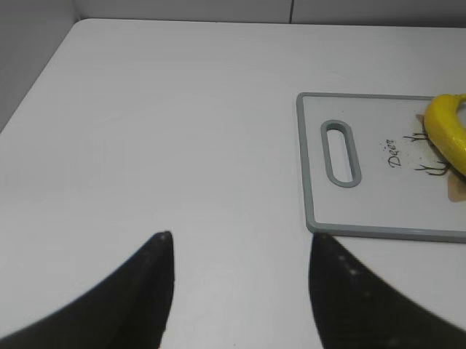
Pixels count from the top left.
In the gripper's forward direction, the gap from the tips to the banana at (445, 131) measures 12.4 in.
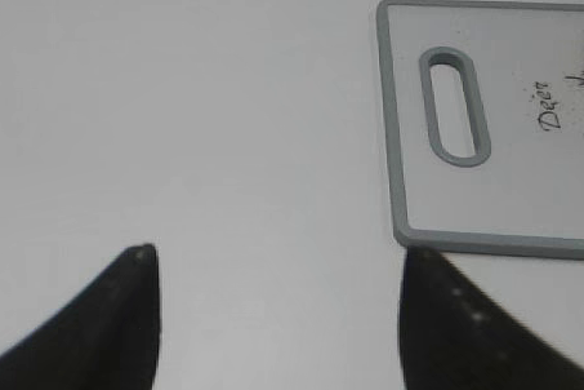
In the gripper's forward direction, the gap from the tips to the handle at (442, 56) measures 14.4 in.
